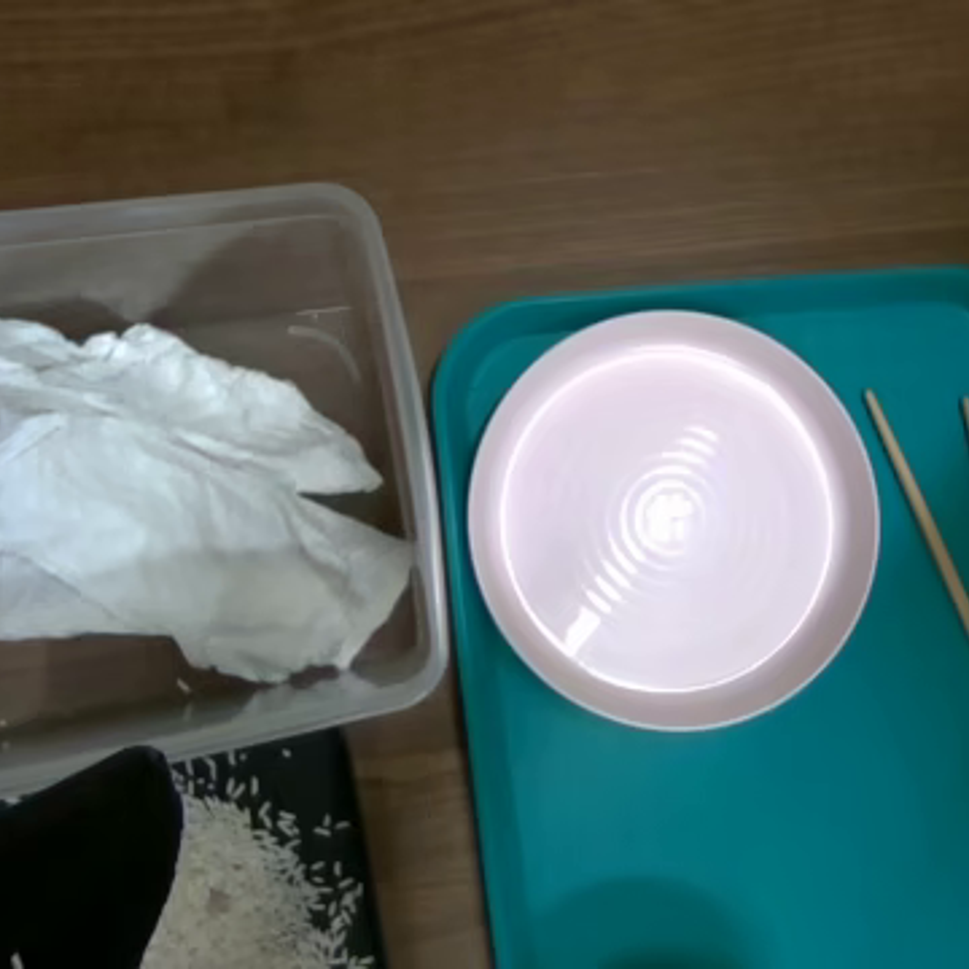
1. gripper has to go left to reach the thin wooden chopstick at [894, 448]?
no
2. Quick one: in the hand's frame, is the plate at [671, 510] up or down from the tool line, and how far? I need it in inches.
down 4.5 in
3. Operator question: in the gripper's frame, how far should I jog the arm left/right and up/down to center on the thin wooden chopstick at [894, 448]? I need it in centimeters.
right 14.5 cm; down 10.0 cm
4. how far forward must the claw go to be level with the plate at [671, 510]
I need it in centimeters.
approx. 28.8 cm
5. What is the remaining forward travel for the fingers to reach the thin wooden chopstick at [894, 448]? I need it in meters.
approx. 0.324 m
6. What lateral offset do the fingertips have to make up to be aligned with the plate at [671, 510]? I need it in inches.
right 1.3 in
